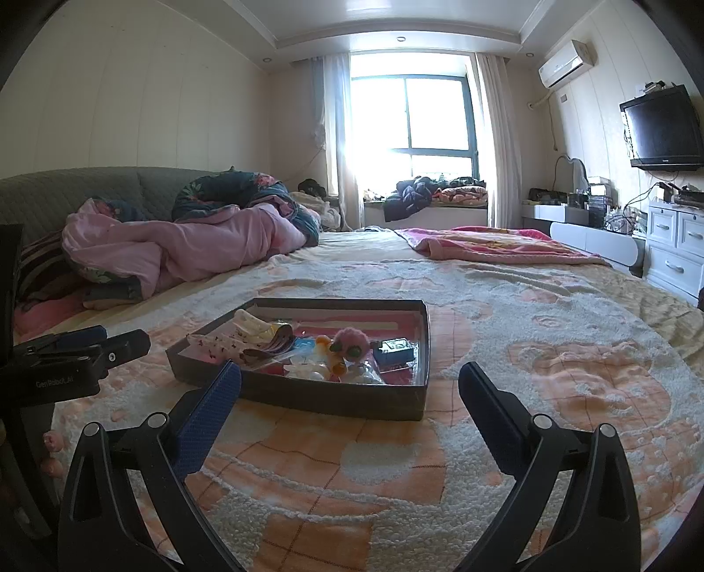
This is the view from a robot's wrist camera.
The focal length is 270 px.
1. For this image, determine the depth of the surface at <527, 210>.
Approx. 2.36 meters.
2. So how far away from us is the surface at <179, 140> in this picture?
Approx. 1.52 meters.
3. Find the depth of the surface at <176, 379>.
Approx. 0.28 meters.
4. Okay, the surface at <313, 102> versus the surface at <439, 347>: which one's closer to the camera?
The surface at <439, 347>.
5. What is the depth value of the surface at <397, 348>?
Approx. 0.29 meters.
6. How far is the surface at <150, 151> from me, looking through this camera?
Approx. 1.28 meters.
7. So how far is the surface at <527, 210> from the surface at <439, 347>?
Approx. 2.86 meters.
